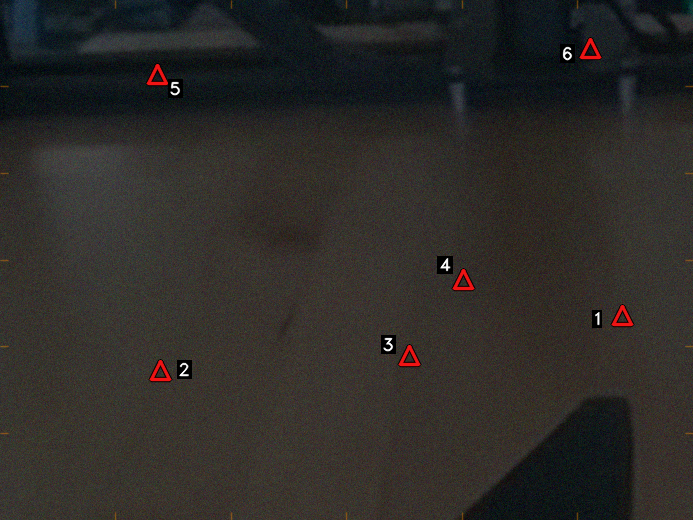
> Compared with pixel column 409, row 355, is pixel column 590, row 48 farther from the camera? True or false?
true
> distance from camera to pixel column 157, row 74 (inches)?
Pixel column 157, row 74 sits about 32.0 inches away.
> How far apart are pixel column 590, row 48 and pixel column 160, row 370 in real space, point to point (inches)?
About 15.3 inches apart.
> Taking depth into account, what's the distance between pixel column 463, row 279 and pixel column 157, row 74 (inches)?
Roughly 14.0 inches.
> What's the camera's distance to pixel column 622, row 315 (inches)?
Roughly 19.2 inches.
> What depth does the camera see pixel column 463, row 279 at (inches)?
Roughly 20.9 inches from the viewpoint.
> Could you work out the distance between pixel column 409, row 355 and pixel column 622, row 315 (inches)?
Looks like 3.6 inches.
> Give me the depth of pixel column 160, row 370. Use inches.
Its depth is about 19.4 inches.
